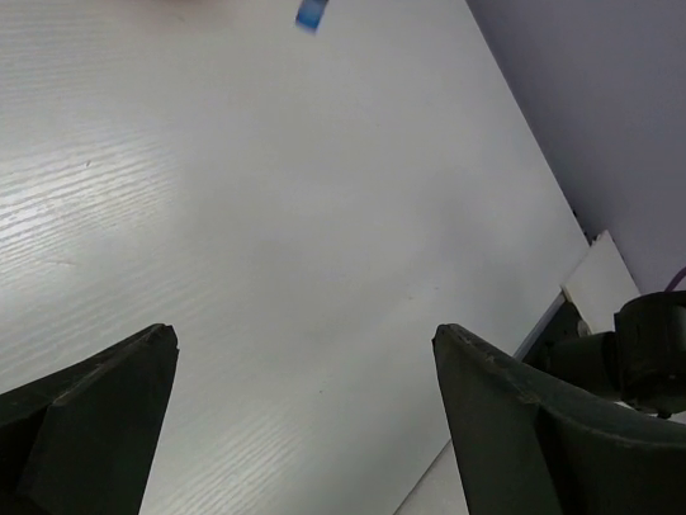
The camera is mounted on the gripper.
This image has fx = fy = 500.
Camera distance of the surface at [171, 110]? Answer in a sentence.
The distance from the camera to the surface at [171, 110] is 29.8 centimeters.
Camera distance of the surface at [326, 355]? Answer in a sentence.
The distance from the camera to the surface at [326, 355] is 31.5 centimeters.
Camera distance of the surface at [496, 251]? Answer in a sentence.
The distance from the camera to the surface at [496, 251] is 49.3 centimeters.
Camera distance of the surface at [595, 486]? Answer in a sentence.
The distance from the camera to the surface at [595, 486] is 6.2 centimeters.
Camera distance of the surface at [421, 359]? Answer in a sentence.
The distance from the camera to the surface at [421, 359] is 37.2 centimeters.
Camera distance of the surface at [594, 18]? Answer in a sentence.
The distance from the camera to the surface at [594, 18] is 60.9 centimeters.
